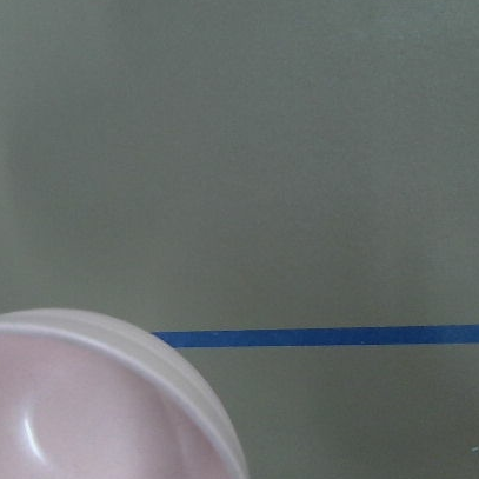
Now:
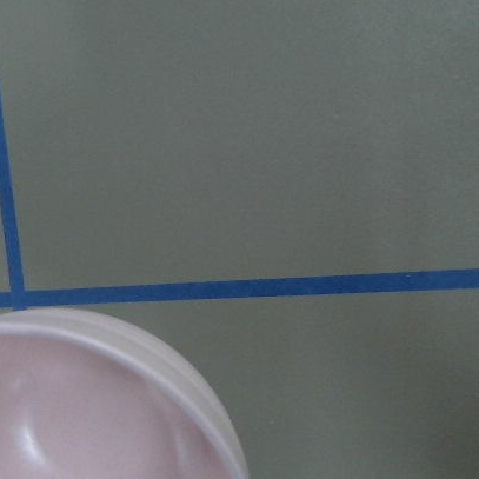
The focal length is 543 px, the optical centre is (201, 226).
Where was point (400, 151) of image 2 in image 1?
[212, 224]
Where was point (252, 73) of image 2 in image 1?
[90, 152]
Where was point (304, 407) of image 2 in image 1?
hidden
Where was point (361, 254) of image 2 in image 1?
[182, 313]
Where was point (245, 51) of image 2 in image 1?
[84, 132]
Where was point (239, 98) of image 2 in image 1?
[80, 173]
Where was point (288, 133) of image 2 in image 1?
[121, 206]
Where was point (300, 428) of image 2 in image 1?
hidden
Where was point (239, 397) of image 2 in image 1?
hidden
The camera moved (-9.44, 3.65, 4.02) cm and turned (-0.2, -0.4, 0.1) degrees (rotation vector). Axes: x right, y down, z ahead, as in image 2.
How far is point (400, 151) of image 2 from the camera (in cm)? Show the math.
Match in image 1: (212, 224)
Lens distortion: small
With the camera's turn undone = (212, 224) rotated by (0.2, 0.4, -0.1) degrees = (216, 222)
Parallax in x = 216 - 400 = -184 px
Pixels from centre = 216 - 201 = 15 px
Depth = (focal length · move right - pixels from centre · move ahead) / parallax = (543 · (-9.44) - 15 · 4.02) / (-184) = (-5125.92 - 60.3) / (-184) = -5186.22 / (-184) = 28.2 cm
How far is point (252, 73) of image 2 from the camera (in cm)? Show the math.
Match in image 1: (90, 152)
Lens distortion: small
With the camera's turn undone = (90, 152) rotated by (0.2, 0.4, -0.1) degrees = (94, 150)
Parallax in x = 94 - 252 = -158 px
Pixels from centre = 94 - 201 = -107 px
Depth = (focal length · move right - pixels from centre · move ahead) / parallax = (543 · (-9.44) - (-107) · 4.02) / (-158) = (-5125.92 - (-430.14)) / (-158) = -4695.78 / (-158) = 29.7 cm
